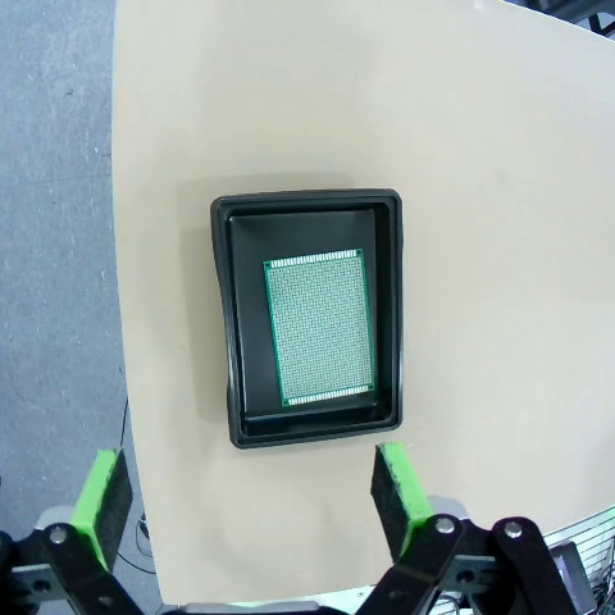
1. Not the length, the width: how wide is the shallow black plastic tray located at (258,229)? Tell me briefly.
Around 13.3 centimeters, I'd say.
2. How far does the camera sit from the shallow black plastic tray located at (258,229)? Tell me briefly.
Roughly 34.2 centimeters from the viewpoint.
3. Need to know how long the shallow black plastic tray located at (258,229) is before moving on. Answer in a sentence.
It's about 18.8 centimeters long.
